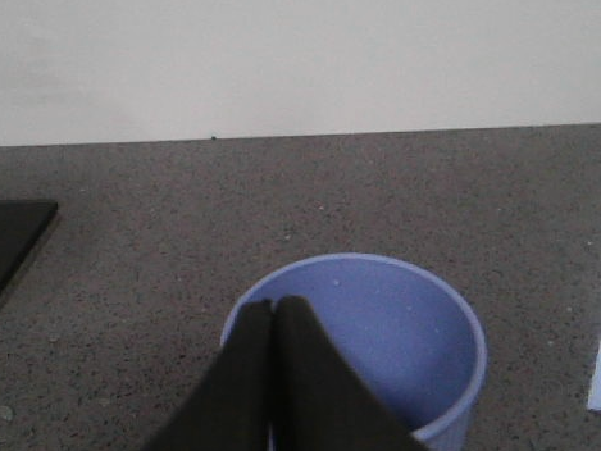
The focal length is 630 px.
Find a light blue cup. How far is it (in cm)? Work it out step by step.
Position in the image: (399, 324)
Endpoints: (267, 275), (479, 389)
Size in pixels = sqrt((479 - 267)**2 + (389 - 275)**2) = 241 px
Real size ~ 8.2 cm
Depth = focal length * real size / size in pixels = 630 * 8.2 / 241 = 21.4 cm
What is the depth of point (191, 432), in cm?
7.3
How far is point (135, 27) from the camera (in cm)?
51.8
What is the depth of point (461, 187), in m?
0.454
